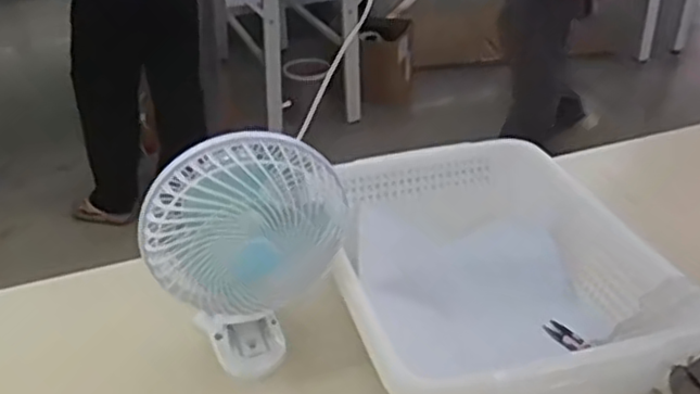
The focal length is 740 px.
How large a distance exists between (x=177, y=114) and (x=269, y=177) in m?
1.617

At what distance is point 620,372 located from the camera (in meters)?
0.711

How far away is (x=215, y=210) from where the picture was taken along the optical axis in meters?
0.706

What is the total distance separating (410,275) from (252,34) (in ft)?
6.854

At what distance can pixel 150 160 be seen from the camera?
2.452 m

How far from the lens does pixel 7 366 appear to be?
0.912 metres

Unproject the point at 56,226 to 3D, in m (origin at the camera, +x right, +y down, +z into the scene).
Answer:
(-0.891, 0.089, 2.217)

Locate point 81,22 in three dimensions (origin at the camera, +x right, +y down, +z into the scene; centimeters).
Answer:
(-74.8, -48.7, 203.3)

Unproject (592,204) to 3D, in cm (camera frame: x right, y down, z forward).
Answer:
(29.4, 0.9, 92.5)

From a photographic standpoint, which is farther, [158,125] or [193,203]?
[158,125]

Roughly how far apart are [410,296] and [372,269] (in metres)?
0.059

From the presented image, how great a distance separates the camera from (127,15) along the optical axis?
203.1 cm

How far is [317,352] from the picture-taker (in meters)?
0.874

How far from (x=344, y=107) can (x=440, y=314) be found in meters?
1.839

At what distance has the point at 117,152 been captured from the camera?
226.2cm

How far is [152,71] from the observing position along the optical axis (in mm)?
2146

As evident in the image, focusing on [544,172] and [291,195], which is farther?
[544,172]

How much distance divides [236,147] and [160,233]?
117 mm

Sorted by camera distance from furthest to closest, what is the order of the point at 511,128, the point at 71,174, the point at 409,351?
the point at 511,128
the point at 71,174
the point at 409,351

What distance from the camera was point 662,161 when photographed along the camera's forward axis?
1.310 metres

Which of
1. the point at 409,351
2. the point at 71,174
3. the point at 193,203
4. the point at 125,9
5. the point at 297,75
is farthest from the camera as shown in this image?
the point at 297,75

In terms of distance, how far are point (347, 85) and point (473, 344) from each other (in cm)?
187.8
